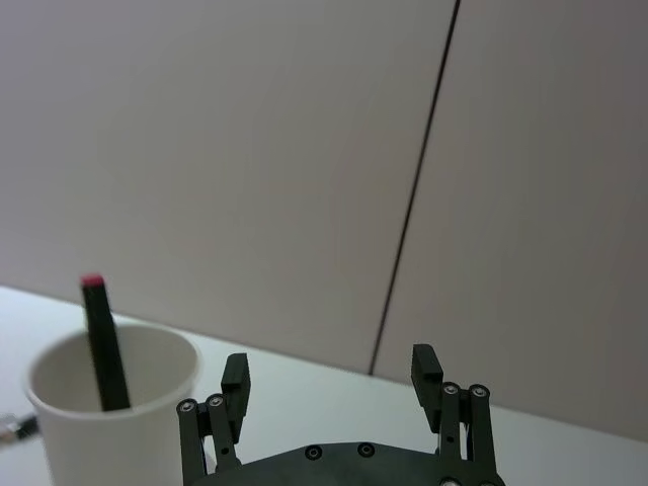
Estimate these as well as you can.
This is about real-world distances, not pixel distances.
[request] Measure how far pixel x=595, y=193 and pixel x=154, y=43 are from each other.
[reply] 426 millimetres
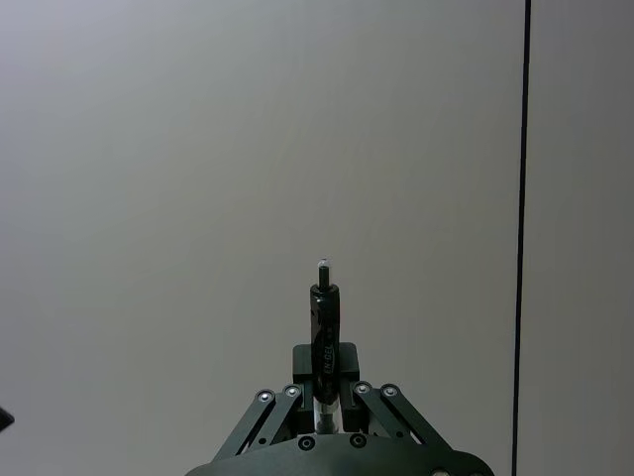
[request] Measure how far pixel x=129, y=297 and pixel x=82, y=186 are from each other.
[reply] 128 millimetres
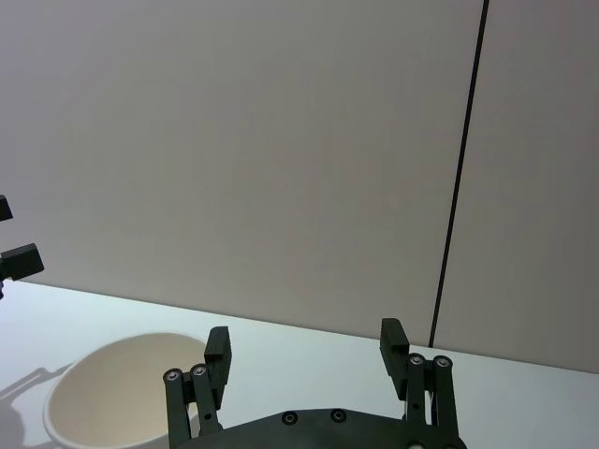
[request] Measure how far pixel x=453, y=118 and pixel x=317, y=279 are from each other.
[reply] 215 millimetres
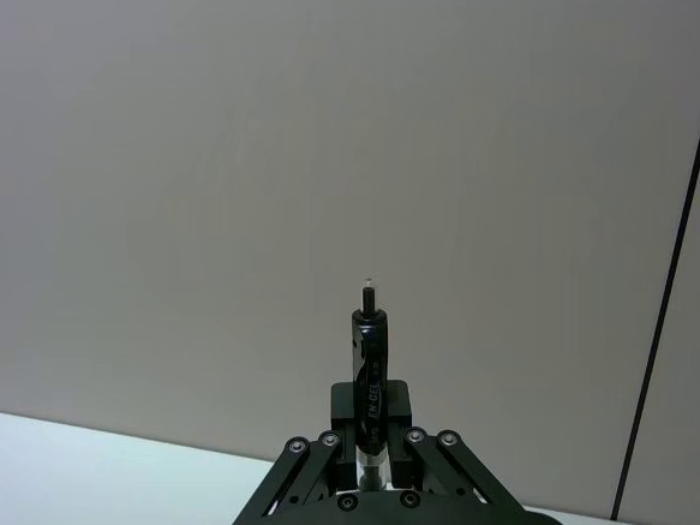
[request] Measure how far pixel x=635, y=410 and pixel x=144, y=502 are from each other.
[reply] 415 millimetres
